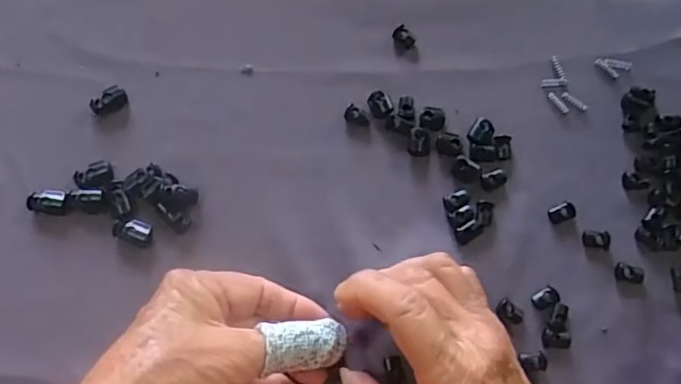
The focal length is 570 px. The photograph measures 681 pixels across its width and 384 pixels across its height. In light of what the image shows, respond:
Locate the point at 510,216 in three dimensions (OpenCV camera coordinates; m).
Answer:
(0.097, 0.014, 0.323)

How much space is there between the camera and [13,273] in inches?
12.44

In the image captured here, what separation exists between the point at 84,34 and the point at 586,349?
342 mm

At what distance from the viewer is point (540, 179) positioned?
328 mm

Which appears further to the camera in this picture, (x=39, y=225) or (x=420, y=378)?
(x=39, y=225)

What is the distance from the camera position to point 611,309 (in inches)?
12.30

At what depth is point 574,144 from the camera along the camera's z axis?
0.333 meters

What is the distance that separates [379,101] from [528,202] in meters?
0.104

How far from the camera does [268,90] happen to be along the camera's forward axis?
1.121 ft

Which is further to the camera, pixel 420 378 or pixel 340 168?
pixel 340 168

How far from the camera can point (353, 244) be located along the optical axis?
323 mm

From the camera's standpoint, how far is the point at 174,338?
0.247 metres

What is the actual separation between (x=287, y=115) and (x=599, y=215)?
7.43 inches

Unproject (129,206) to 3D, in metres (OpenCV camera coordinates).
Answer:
(-0.118, 0.008, 0.319)

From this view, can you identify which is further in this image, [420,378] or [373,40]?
[373,40]

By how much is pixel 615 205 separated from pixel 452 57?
12.8 cm

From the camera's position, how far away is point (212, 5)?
1.151 feet

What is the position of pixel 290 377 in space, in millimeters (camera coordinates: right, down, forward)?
(-25, 94, 288)

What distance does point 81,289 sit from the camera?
0.314 metres

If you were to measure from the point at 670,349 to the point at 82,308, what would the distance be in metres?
0.322

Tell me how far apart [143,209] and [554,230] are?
23.2cm
